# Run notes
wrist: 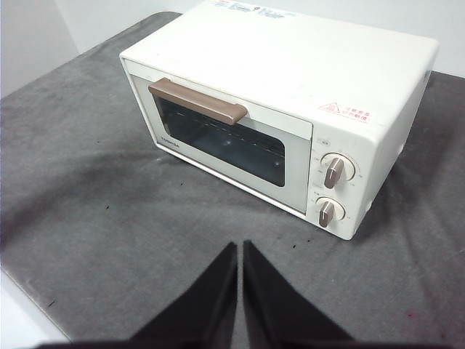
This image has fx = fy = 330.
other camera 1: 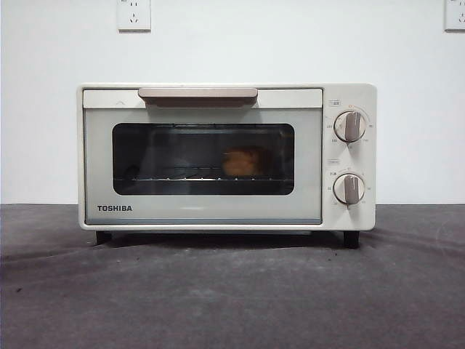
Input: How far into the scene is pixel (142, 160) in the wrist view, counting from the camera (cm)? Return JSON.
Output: {"estimate_cm": 59.9}
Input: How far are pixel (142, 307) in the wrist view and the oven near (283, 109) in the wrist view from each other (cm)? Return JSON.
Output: {"estimate_cm": 30.2}
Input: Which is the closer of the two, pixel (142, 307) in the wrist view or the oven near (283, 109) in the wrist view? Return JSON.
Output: {"estimate": "oven near (283, 109) in the wrist view"}
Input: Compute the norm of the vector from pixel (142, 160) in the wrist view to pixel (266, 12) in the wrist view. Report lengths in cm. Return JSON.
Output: {"estimate_cm": 32.6}
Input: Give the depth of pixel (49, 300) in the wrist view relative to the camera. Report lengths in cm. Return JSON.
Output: {"estimate_cm": 43.8}
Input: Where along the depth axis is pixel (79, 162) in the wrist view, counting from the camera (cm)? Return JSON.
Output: {"estimate_cm": 61.5}
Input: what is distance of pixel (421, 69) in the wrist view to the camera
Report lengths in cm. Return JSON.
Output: {"estimate_cm": 35.8}
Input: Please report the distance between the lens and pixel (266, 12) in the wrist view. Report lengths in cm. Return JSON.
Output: {"estimate_cm": 48.9}
